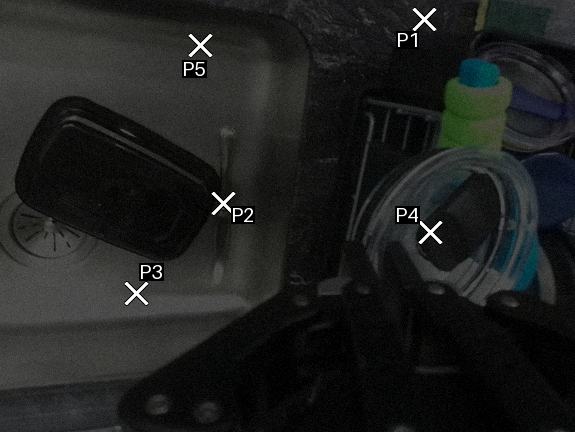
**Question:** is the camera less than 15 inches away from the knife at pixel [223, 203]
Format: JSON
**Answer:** {"result": false}

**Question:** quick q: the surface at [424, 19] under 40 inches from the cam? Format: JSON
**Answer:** {"result": true}

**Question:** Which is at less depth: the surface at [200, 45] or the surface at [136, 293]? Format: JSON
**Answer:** {"result": "surface at [200, 45]"}

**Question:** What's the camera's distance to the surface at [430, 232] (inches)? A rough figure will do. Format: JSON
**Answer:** {"result_in": 7}

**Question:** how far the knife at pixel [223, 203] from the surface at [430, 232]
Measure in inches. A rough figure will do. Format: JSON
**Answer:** {"result_in": 17}

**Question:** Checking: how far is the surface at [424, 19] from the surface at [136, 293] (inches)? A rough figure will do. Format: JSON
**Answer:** {"result_in": 20}

